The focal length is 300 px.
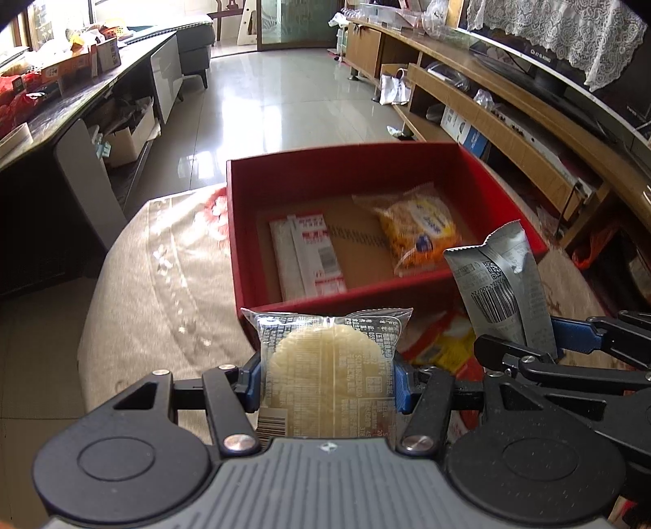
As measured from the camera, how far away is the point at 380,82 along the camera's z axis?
3.209 feet

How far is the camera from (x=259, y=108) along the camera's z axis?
1116mm

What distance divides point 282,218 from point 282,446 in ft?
0.926

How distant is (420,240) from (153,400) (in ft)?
0.809

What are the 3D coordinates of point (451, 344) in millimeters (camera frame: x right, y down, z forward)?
(101, 51, 231)

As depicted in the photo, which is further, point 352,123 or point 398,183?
point 352,123

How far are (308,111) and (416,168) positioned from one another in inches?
38.20

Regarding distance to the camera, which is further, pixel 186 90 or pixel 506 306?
pixel 186 90

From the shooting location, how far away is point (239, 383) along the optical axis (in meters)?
0.101

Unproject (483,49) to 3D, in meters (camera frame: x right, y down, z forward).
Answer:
(0.595, -0.892, 0.781)

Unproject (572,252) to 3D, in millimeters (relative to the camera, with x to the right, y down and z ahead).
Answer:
(497, -60, 466)

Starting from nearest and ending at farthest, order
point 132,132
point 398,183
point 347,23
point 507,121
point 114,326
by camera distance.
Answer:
point 114,326 < point 398,183 < point 507,121 < point 132,132 < point 347,23

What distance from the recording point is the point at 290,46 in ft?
6.387

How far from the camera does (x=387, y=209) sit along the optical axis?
0.969 feet

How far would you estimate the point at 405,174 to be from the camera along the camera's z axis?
34.0 cm

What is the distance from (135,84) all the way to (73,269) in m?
0.643

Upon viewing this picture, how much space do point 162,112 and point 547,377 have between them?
113.2 cm

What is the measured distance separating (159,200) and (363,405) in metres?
0.353

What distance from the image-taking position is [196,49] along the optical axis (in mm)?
1082

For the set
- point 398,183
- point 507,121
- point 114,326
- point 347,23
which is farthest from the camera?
point 347,23

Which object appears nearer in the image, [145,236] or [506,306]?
[506,306]

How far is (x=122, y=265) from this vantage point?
27.6 centimetres

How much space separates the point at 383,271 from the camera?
0.288 meters
